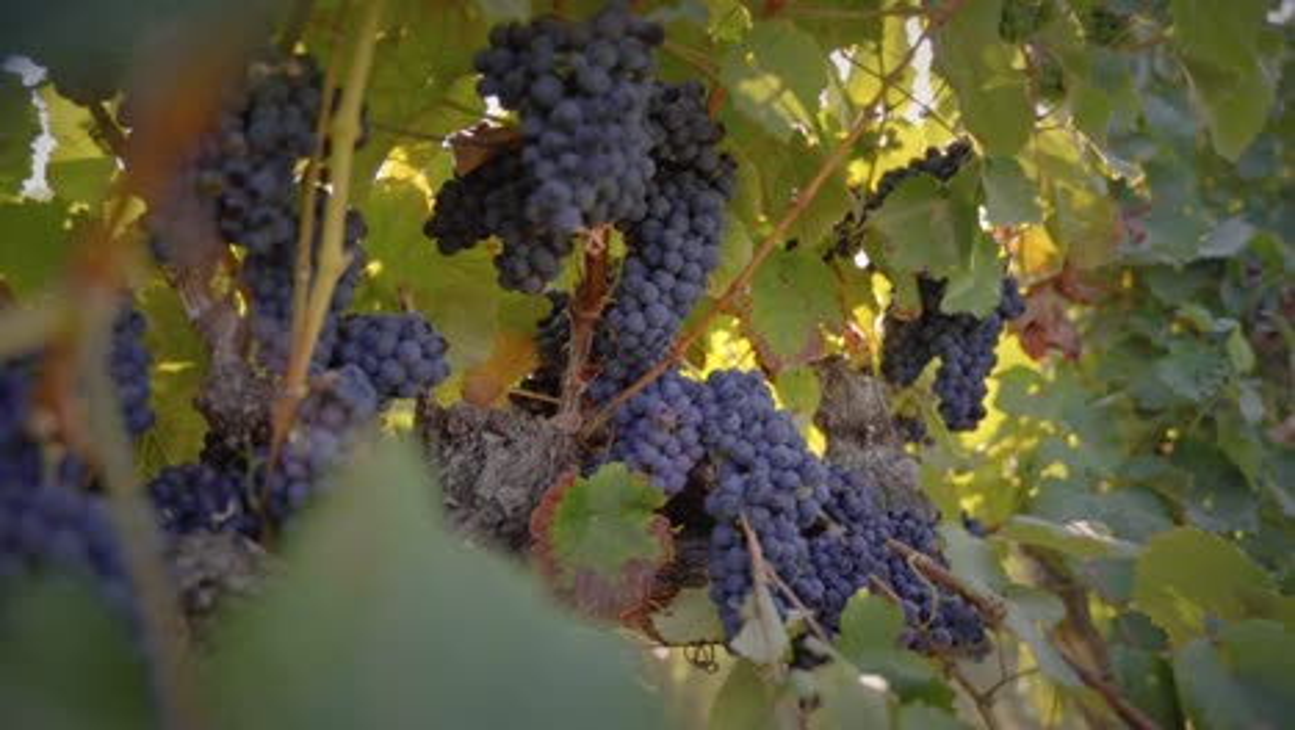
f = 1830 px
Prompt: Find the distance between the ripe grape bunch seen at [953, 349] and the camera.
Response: 50.5 inches

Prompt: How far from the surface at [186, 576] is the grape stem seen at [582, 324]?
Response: 14.2 inches

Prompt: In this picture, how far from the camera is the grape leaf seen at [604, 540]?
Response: 37.8 inches

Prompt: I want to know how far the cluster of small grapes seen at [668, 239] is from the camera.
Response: 38.2 inches

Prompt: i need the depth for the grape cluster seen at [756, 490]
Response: 37.7 inches

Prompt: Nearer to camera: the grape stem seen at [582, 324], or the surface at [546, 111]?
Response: The surface at [546, 111]

